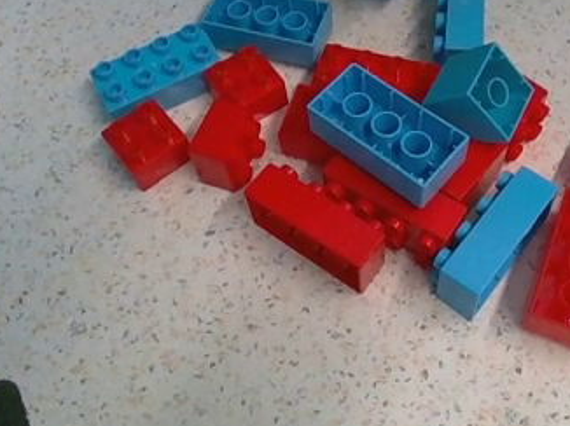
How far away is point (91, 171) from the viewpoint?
13.97 inches

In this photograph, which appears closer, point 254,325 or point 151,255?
point 254,325

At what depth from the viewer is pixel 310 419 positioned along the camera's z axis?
0.29 m

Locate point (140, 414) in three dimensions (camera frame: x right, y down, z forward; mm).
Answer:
(-60, 85, 297)

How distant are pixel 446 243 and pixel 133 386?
5.81 inches

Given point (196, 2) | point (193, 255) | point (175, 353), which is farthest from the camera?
point (196, 2)

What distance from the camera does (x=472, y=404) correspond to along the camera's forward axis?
28.2 centimetres

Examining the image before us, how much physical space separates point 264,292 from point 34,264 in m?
0.11

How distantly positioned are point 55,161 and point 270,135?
0.368 ft

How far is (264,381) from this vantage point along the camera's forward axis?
0.973 ft

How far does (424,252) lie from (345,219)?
1.45 inches

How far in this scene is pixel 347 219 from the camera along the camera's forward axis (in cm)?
29.1

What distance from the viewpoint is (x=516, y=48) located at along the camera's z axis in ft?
1.18

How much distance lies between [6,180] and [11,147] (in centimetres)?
2.0

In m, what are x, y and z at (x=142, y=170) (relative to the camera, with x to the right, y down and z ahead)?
(-0.068, -0.021, 0.333)

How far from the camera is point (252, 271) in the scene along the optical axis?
12.60 inches

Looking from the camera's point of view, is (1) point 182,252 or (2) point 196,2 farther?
(2) point 196,2

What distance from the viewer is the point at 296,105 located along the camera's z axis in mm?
331

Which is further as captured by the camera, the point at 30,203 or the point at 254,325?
the point at 30,203

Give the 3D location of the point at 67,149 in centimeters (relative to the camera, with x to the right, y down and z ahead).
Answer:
(-11.3, -3.4, 36.3)

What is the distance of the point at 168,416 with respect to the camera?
29.5 cm

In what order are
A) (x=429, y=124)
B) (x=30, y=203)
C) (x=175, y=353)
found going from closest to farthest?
1. (x=429, y=124)
2. (x=175, y=353)
3. (x=30, y=203)

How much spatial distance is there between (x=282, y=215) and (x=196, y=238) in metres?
0.06
